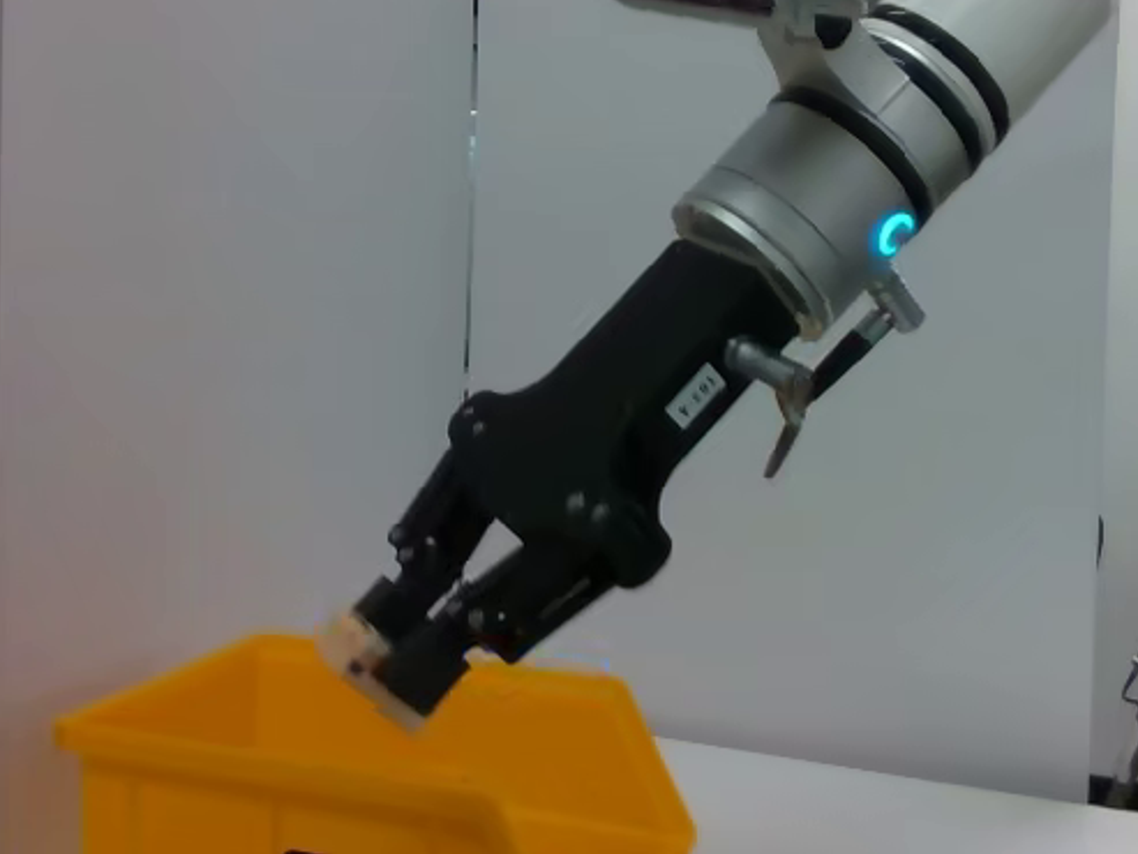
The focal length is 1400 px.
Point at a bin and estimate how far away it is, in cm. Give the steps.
Location: (248, 753)
Edge pixels: (63, 746), (654, 746)
Size in pixels = 654 − 63 = 591 px
Real size ≈ 23.4 cm
Distance from the camera = focal length × real size ÷ size in pixels = 1400 × 23.4 ÷ 591 = 55.4 cm
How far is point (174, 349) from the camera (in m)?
0.67
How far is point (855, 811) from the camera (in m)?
0.79
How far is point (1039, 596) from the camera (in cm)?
83.2
